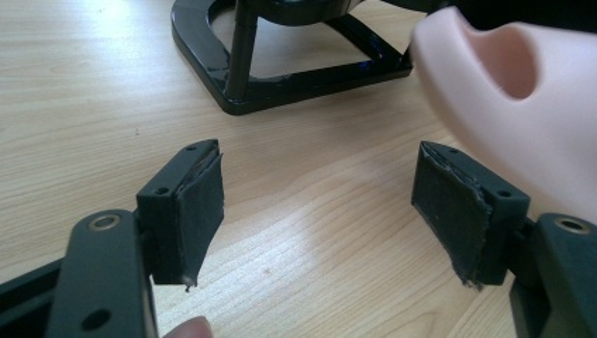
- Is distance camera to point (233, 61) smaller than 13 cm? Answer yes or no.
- no
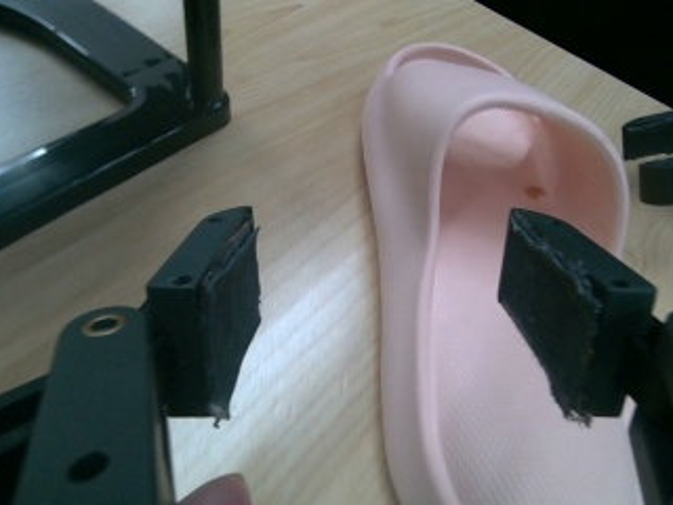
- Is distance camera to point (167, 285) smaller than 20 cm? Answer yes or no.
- yes
